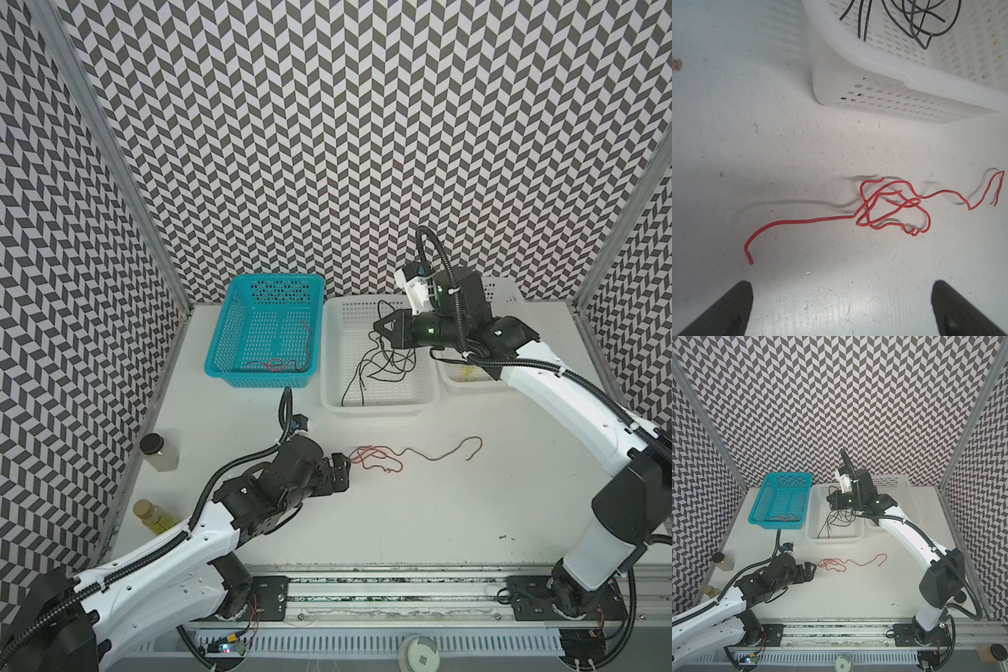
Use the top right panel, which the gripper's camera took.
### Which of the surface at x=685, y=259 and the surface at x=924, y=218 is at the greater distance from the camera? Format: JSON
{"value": "surface at x=924, y=218"}

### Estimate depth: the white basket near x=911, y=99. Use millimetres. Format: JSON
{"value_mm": 191}

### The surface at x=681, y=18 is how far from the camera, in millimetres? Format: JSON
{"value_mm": 175}

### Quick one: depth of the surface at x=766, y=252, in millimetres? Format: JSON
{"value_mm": 153}

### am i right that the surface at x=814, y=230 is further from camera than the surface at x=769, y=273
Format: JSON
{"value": true}

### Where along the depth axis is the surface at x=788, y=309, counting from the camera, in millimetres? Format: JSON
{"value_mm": 147}

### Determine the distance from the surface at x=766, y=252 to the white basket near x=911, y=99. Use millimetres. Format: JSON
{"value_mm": 188}

